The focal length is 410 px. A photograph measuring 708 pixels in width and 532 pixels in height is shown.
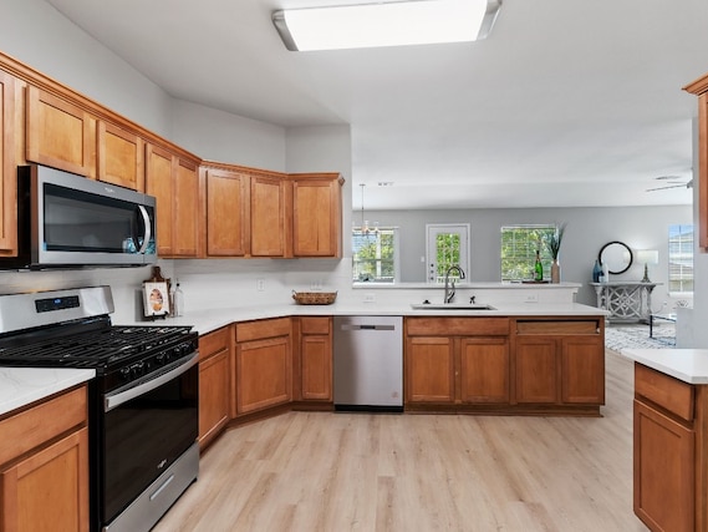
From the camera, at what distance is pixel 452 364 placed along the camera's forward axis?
3403 millimetres

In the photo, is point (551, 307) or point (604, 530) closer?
point (604, 530)

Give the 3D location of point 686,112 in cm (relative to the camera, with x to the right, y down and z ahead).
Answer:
(308, -142, 372)

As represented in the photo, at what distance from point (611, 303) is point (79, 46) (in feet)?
30.4

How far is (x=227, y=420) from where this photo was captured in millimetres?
3052

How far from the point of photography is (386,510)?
6.94 ft

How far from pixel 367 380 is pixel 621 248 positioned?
7.83 meters

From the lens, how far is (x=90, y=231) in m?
2.04

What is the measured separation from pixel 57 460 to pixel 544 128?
456 cm

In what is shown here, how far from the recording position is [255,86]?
3.25 meters

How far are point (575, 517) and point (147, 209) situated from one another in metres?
2.84

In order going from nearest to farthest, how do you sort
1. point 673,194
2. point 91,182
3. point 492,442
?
point 91,182, point 492,442, point 673,194

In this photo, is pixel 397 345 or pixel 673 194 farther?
pixel 673 194

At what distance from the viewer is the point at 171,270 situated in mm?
3512

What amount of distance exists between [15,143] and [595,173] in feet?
23.1

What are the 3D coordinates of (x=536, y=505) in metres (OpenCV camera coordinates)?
(0.96, 1.25, 2.13)

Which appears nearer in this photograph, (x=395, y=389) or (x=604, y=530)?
(x=604, y=530)

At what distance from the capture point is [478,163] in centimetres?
584

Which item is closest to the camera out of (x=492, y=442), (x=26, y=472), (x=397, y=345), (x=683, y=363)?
(x=26, y=472)

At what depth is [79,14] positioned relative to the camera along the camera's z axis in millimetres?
2379

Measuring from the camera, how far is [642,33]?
243cm

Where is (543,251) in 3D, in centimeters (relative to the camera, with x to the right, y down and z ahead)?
(412, -32, 886)

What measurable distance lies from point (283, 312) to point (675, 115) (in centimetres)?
406
